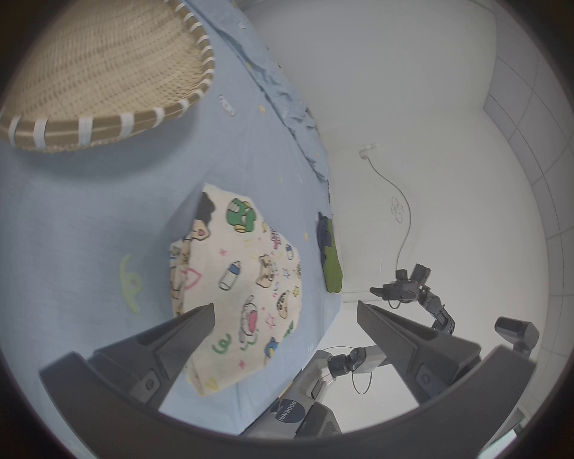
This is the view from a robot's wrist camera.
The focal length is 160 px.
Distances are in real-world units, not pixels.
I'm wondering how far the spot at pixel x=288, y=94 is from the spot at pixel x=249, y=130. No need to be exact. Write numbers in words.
thirty-seven centimetres

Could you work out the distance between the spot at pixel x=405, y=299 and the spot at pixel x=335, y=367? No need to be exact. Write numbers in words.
thirty-six centimetres

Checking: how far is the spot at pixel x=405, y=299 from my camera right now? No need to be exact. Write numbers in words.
thirty-five centimetres

